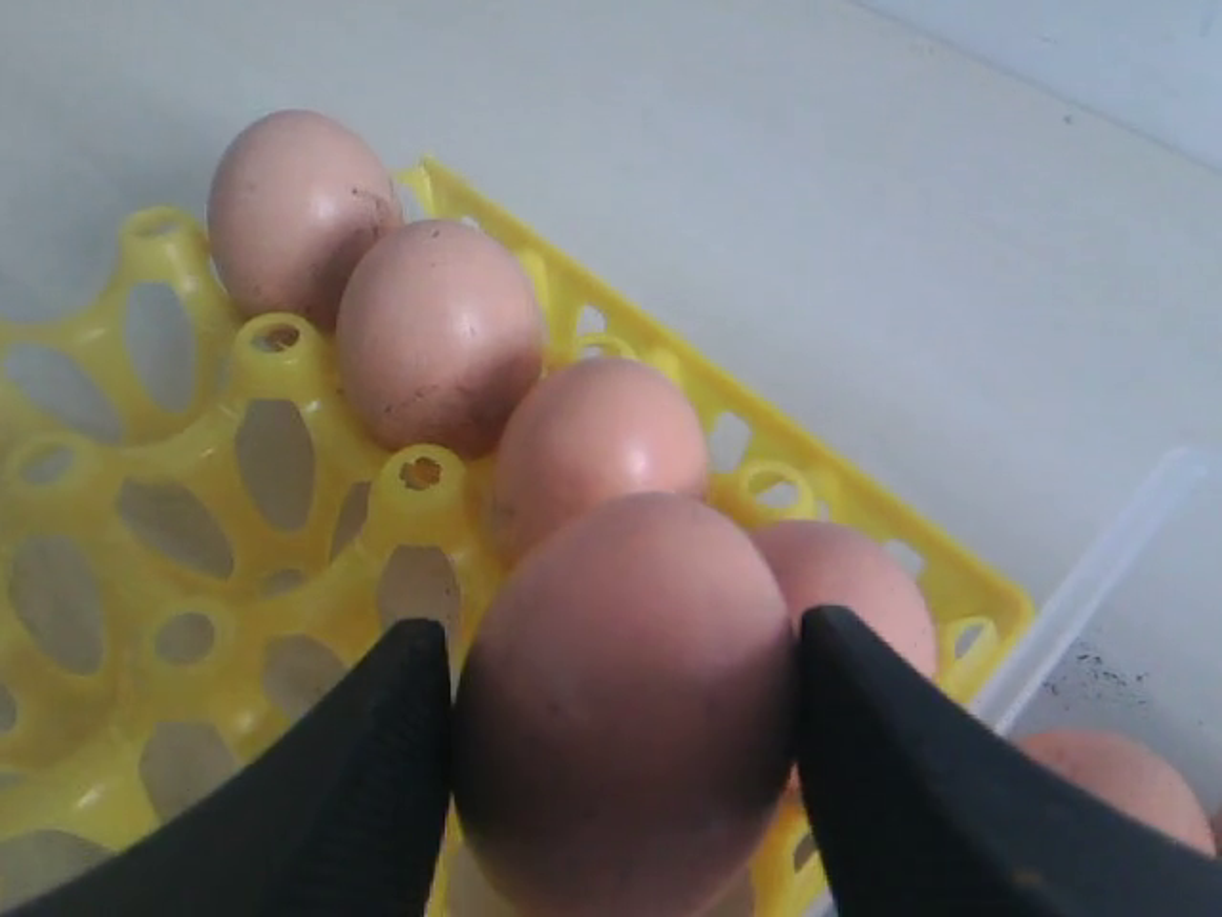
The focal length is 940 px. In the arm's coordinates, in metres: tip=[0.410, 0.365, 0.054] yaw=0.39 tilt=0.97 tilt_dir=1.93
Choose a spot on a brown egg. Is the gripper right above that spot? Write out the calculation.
Brown egg: at (621, 660)
Spot straight below the gripper: (620, 686)
Error right in the image ≈ -0.002 m
Error up in the image ≈ -0.005 m (as if seen from straight overhead; perspective puts the point's pixel above the landing spot)
Image right, in the arm's axes = (cos(yaw), sin(yaw)) = (cos(0.39), sin(0.39)) = (0.925, 0.380)
Image up, in the arm's axes = (-sin(yaw), cos(yaw)) = (-0.380, 0.925)
Move = error right × image right + error up × image up = -0.002 × (0.925, 0.380) + (-0.005) × (-0.380, 0.925) = (0.000, -0.005) m
Goal = tip + move = (0.410, 0.365) + (0.000, -0.005) = (0.410, 0.360) m
Length of the move = √(0.000² + (-0.005)²) = 0.005 m
Lined up (within 0.02 m)? 0.005 < 0.02, so yes
